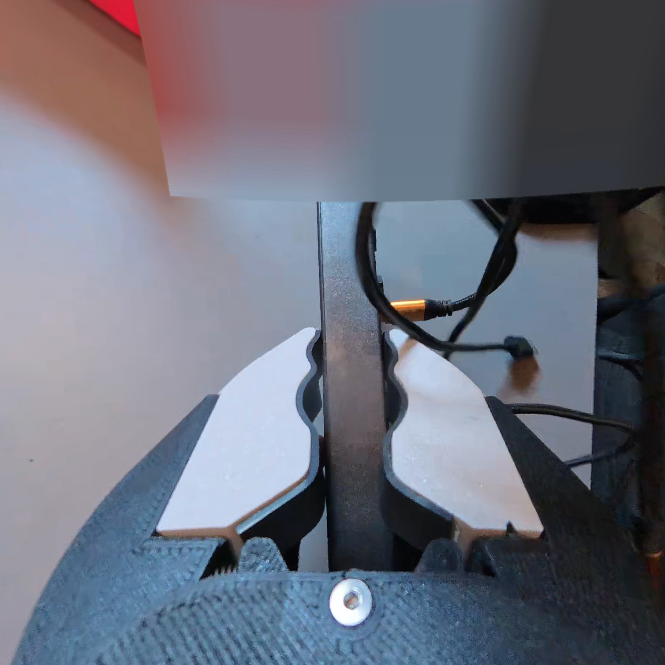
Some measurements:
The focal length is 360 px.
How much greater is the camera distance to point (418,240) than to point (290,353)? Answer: 12.7 cm
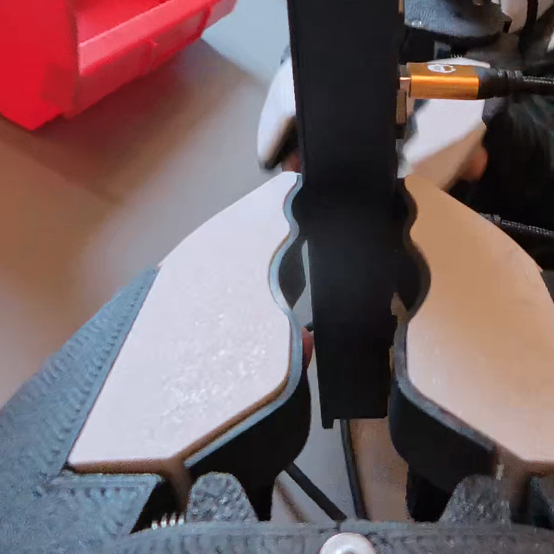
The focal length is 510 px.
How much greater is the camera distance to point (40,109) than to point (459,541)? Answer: 19.5 cm
